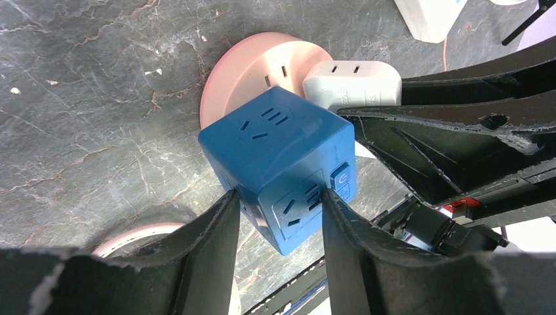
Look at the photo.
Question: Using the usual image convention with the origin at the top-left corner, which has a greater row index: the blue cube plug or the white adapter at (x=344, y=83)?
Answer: the blue cube plug

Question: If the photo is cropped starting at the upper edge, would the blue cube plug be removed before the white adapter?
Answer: no

